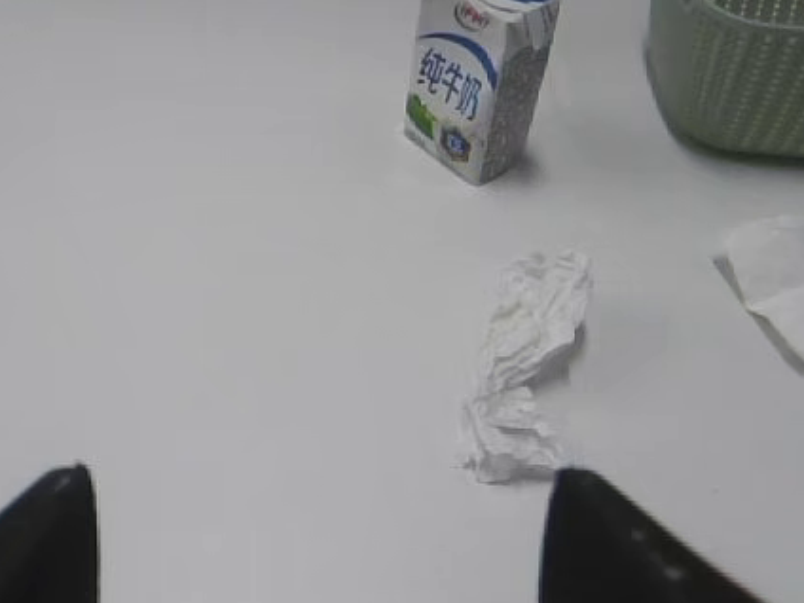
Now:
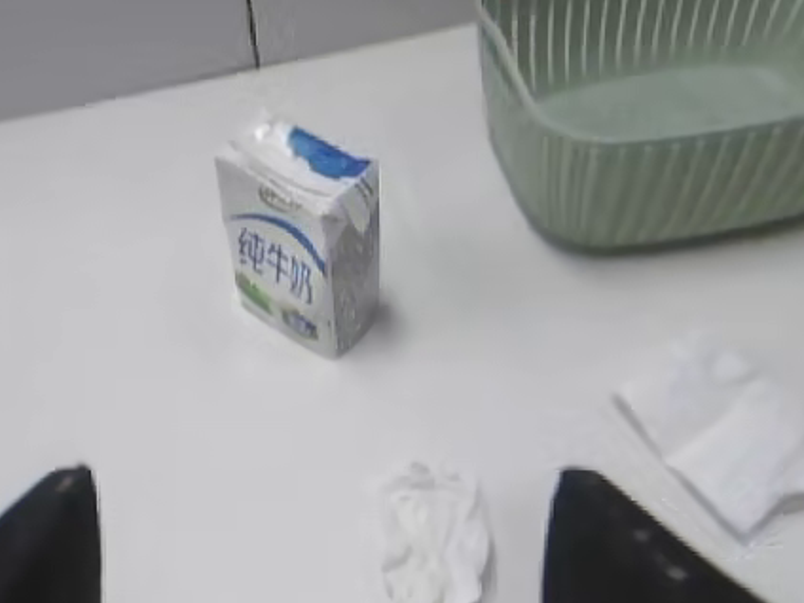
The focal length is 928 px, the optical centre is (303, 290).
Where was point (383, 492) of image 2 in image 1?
[500, 276]
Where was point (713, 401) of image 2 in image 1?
[803, 265]
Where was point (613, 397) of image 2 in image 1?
[714, 258]
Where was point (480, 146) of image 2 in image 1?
[635, 64]
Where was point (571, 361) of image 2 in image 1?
[682, 223]
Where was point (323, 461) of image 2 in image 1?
[453, 248]
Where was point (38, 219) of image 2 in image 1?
[247, 43]
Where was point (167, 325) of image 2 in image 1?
[340, 133]
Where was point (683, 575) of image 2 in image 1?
on the gripper
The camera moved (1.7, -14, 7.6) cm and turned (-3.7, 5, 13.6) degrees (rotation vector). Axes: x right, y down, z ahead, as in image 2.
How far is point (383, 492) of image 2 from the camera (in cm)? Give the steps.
Same point in image 1: (500, 276)
Lens distortion: small
Without the rotation = (500, 276) rotated by (3.7, -5, -13.6) degrees = (402, 181)
Parallax in y = 181 - 492 = -311 px
Pixels from centre = 181 - 290 = -109 px
Depth = (focal length * move down - pixels from centre * move ahead) / parallax = (928 * (-14) - (-109) * 7.6) / (-311) = (-12992 - (-828.4)) / (-311) = -12163.6 / (-311) = 39.1 cm
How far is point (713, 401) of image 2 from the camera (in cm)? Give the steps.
Same point in image 1: (803, 265)
Lens distortion: small
Without the rotation = (803, 265) rotated by (3.7, -5, -13.6) degrees = (681, 104)
Parallax in y = 104 - 401 = -297 px
Pixels from centre = 104 - 290 = -186 px
Depth = (focal length * move down - pixels from centre * move ahead) / parallax = (928 * (-14) - (-186) * 7.6) / (-297) = (-12992 - (-1413.6)) / (-297) = -11578.4 / (-297) = 39.0 cm
